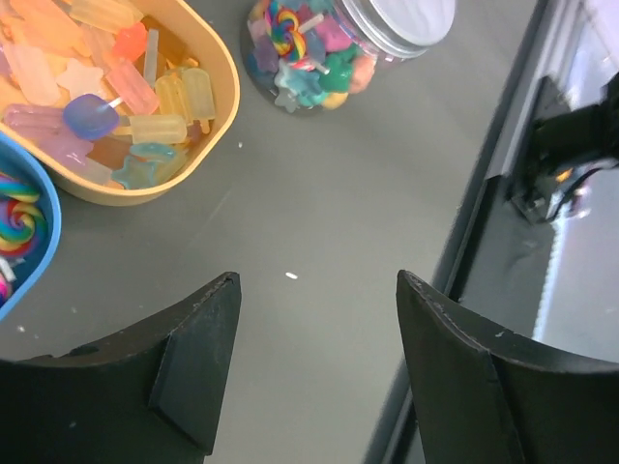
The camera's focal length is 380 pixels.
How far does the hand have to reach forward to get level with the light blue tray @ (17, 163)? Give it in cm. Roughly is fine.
3 centimeters.
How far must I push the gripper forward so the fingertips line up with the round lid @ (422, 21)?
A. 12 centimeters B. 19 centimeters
A
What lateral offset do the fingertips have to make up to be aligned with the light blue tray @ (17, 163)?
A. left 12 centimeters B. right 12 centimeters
A
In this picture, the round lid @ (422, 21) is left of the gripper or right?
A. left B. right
B
